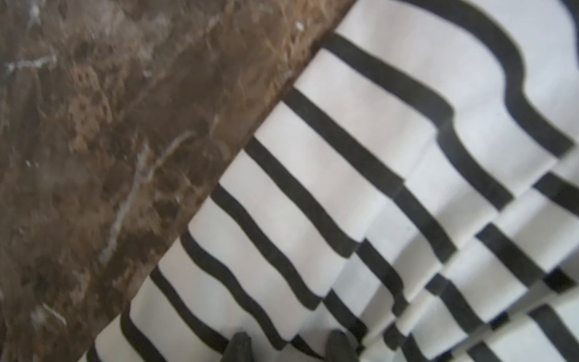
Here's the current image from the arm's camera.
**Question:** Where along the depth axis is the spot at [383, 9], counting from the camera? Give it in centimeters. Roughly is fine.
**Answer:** Approx. 8cm

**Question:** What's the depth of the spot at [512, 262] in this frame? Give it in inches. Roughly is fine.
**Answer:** Approx. 3in

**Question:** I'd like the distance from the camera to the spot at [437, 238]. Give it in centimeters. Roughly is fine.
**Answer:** Approx. 8cm

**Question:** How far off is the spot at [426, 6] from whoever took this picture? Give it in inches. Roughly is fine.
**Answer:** Approx. 3in

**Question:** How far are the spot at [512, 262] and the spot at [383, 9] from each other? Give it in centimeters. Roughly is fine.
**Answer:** Approx. 7cm

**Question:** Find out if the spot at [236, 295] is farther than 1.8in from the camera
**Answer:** Yes

